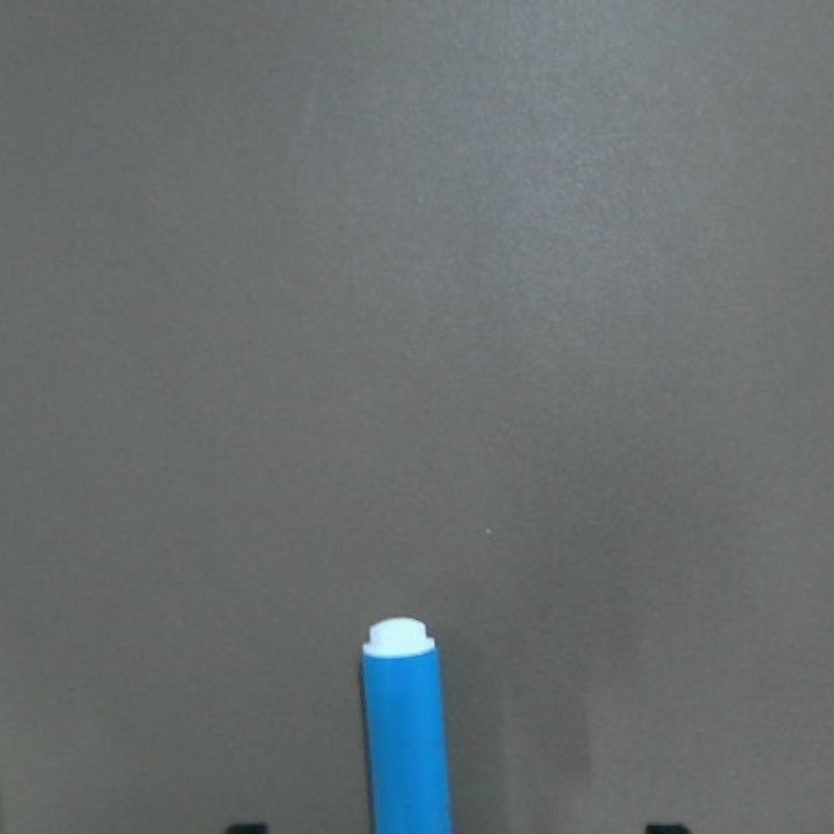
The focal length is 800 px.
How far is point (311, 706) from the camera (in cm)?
17.7
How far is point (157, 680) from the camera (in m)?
0.179
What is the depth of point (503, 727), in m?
0.175
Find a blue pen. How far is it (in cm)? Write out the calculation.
Location: (402, 655)
Edges: (368, 729), (441, 724)
Apparent span = √((441 - 368)² + (729 - 724)²) = 73 px
Real span ≈ 1.5 cm
Distance from the camera = focal length × real span / apparent span = 800 × 1.5 / 73 = 16.4 cm
